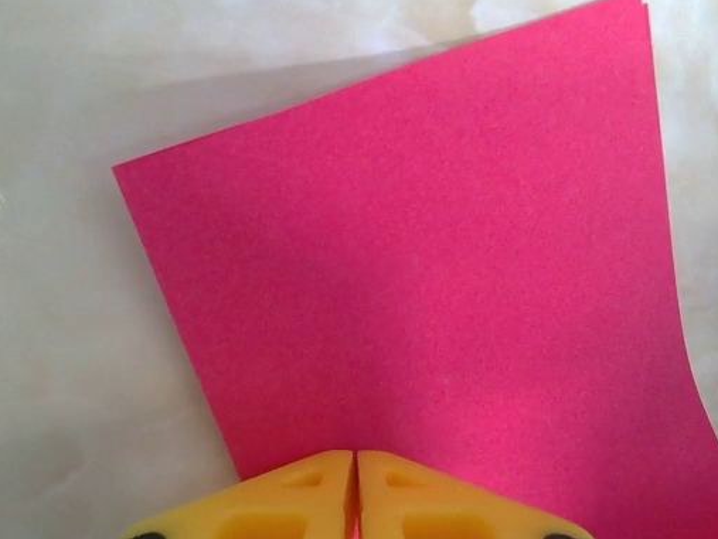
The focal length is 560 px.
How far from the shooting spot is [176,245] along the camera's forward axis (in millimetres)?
74

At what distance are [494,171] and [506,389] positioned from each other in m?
0.040

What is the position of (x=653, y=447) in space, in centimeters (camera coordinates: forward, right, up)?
(12.3, 6.5, -3.9)

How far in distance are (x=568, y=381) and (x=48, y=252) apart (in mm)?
92

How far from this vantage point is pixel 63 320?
2.81 inches

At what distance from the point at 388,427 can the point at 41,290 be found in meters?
0.057

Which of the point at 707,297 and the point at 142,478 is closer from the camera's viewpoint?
the point at 142,478

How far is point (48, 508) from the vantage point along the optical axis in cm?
7.5

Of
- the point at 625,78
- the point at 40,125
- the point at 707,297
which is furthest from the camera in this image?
the point at 707,297

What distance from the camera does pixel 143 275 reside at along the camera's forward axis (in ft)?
0.243

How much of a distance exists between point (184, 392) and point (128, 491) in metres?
0.017

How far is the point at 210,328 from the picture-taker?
7.9cm

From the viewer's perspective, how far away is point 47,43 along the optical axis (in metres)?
0.065

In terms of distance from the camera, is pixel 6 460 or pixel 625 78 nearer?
pixel 6 460

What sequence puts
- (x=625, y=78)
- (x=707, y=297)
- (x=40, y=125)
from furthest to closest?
1. (x=707, y=297)
2. (x=625, y=78)
3. (x=40, y=125)

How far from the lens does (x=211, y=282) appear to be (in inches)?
3.04

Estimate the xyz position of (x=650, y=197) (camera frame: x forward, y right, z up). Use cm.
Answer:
(10.8, 5.6, 1.4)

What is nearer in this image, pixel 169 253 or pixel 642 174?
pixel 169 253

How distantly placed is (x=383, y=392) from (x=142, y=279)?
0.042 meters

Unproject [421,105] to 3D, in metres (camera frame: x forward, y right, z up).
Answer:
(0.085, 0.009, 0.025)

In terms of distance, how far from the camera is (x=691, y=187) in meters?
0.113

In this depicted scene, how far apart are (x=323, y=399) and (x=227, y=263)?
0.088ft

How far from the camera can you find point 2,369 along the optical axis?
0.070 metres
